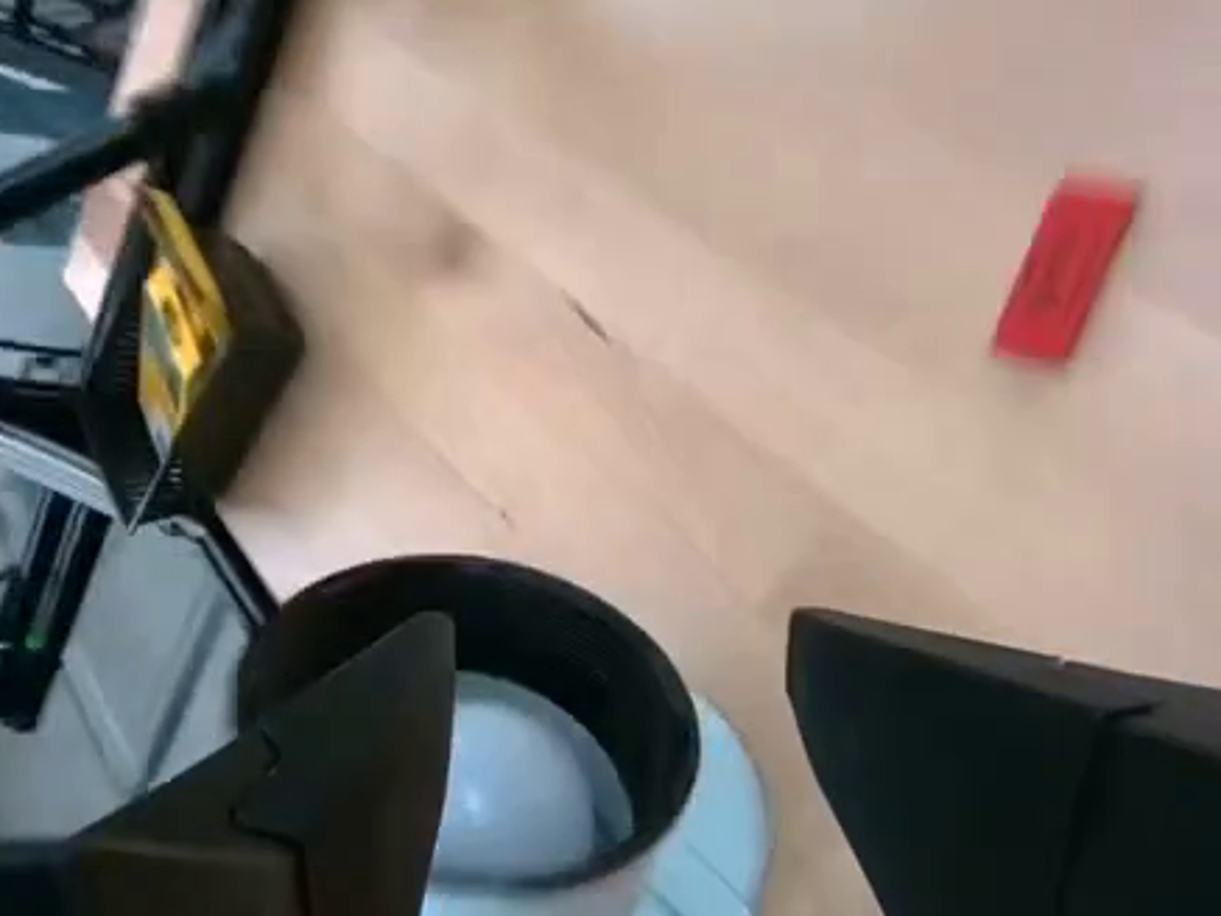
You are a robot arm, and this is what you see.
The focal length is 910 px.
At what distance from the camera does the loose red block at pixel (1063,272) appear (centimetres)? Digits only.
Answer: 25.0
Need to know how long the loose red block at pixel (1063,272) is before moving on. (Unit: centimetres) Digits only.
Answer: 5.2
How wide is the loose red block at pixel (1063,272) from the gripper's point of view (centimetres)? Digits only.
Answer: 2.2
